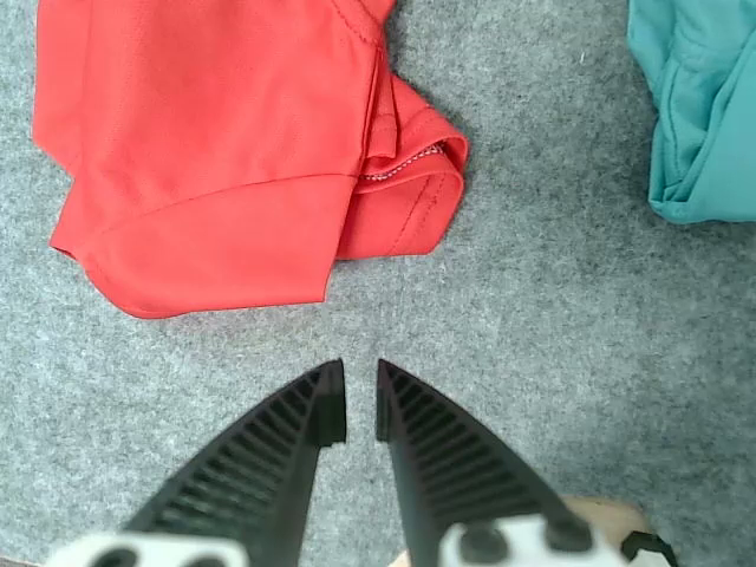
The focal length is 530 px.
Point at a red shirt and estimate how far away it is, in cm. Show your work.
Pixel: (226, 155)
Endpoints: (53, 159), (466, 159)
Span in the image = 466 − 53 = 413 px
Real span ≈ 19.7 cm
Depth = focal length × real span ÷ span in the image = 530 × 19.7 ÷ 413 = 25.3 cm
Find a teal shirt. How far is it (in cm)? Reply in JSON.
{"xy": [697, 106], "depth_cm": 20.6}
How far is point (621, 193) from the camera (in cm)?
22.5
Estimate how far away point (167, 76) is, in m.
0.21
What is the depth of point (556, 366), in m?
0.23
